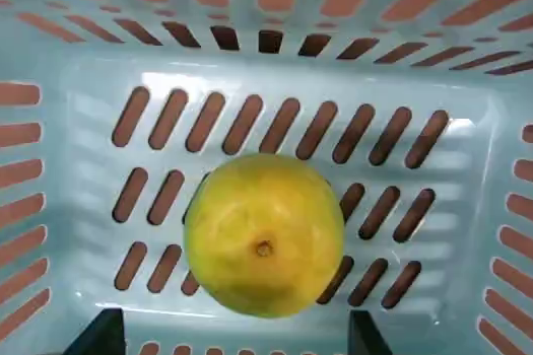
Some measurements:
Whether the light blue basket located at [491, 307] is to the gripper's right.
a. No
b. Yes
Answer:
b
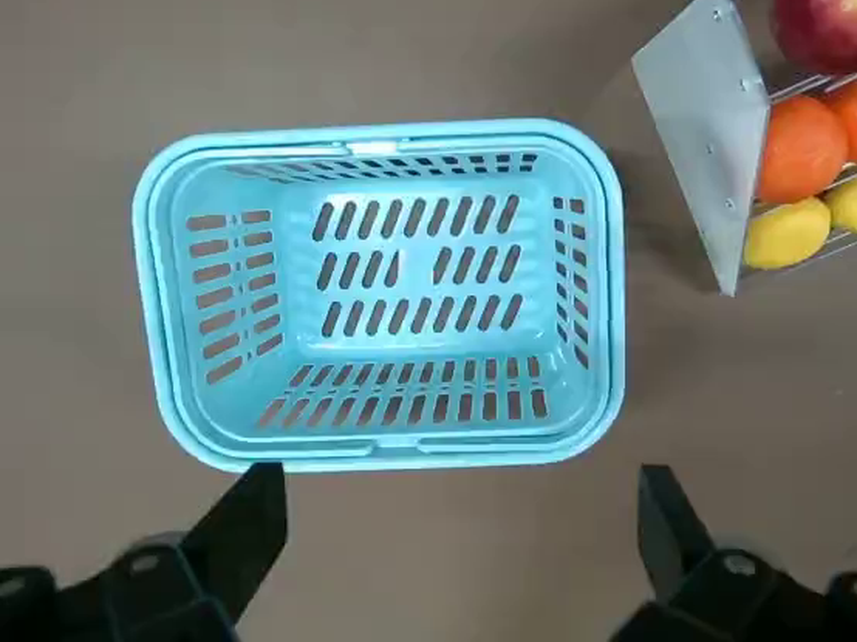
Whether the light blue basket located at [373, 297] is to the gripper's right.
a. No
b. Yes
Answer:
a
